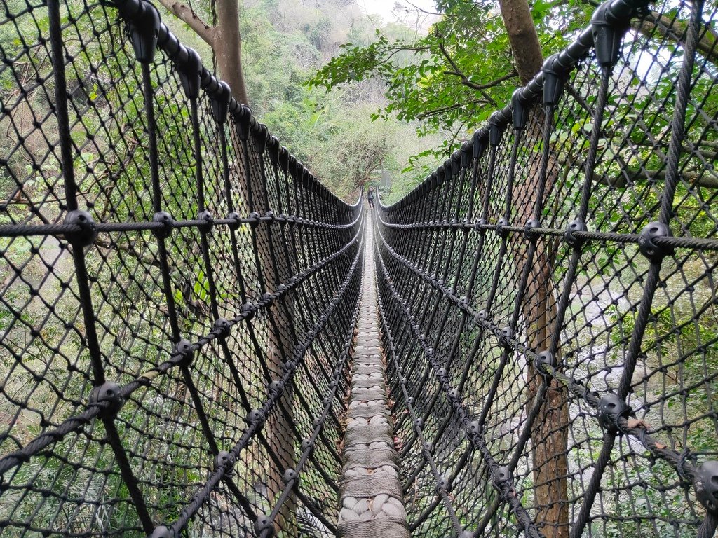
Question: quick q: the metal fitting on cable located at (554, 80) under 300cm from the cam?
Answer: Yes

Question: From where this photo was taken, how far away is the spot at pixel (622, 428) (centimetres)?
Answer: 130.3cm

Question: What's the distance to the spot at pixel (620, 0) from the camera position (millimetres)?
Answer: 1363mm

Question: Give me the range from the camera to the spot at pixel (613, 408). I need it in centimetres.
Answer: 132.3cm

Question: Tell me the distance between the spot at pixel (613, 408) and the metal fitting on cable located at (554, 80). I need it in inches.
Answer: 33.3in

